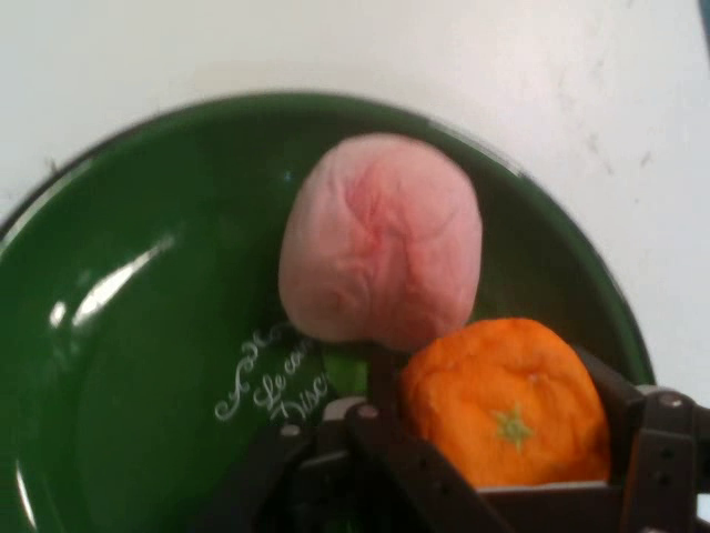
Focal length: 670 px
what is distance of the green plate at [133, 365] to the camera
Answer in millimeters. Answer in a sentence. From the lens, the green plate at [133, 365] is about 229 millimeters away.
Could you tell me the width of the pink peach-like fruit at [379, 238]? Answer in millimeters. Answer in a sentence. A gripper closing on the pink peach-like fruit at [379, 238] needs an opening of about 63 millimeters.
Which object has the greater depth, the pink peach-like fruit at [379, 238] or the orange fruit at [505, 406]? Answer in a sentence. When the pink peach-like fruit at [379, 238] and the orange fruit at [505, 406] are compared by camera distance, the farther is the pink peach-like fruit.
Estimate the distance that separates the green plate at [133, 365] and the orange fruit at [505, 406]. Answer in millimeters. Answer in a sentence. The direct distance between the green plate at [133, 365] and the orange fruit at [505, 406] works out to 135 millimeters.
